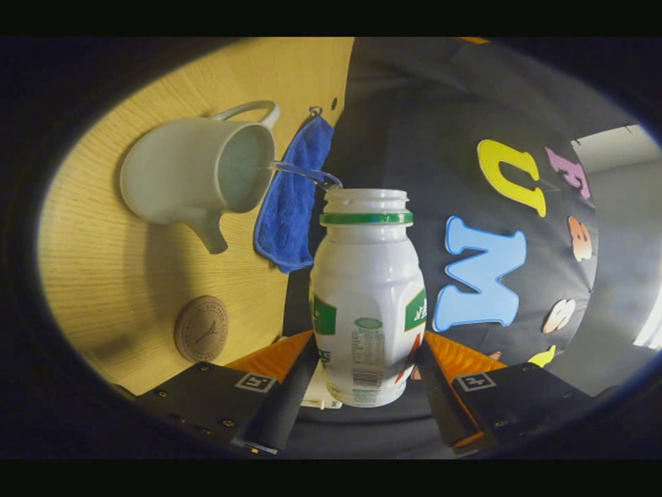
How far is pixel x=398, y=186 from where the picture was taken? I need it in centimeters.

50.9 cm

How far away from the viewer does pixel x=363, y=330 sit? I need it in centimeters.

9.0 cm

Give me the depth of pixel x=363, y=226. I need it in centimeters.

8.8 cm

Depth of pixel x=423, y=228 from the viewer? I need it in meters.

0.506 m

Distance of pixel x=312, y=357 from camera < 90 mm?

nope

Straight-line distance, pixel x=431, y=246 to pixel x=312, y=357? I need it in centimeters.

48.2 cm

